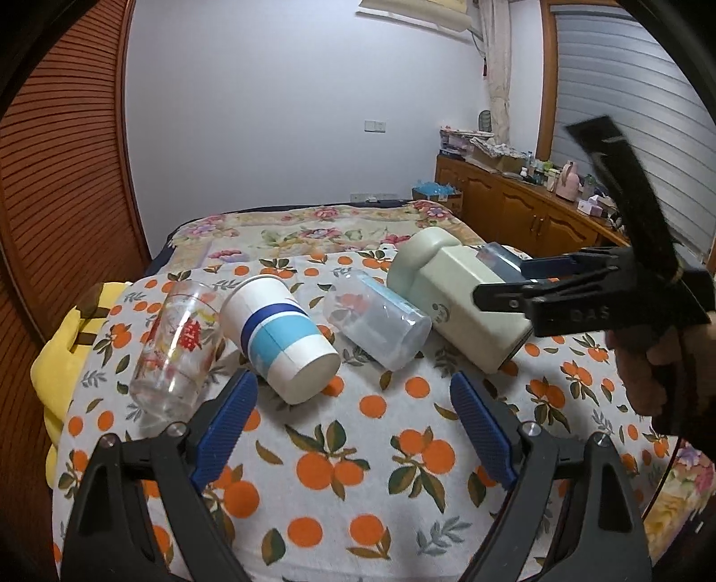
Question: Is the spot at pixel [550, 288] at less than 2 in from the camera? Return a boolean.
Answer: false

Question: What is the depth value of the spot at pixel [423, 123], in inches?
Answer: approximately 73.6 in

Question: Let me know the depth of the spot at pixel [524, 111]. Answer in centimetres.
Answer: approximately 143.7 cm

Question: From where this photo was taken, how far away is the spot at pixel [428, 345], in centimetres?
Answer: approximately 25.2 cm

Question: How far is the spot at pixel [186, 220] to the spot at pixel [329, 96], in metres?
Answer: approximately 1.421 m

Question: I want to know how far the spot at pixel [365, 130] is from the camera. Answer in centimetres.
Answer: approximately 181.5 cm

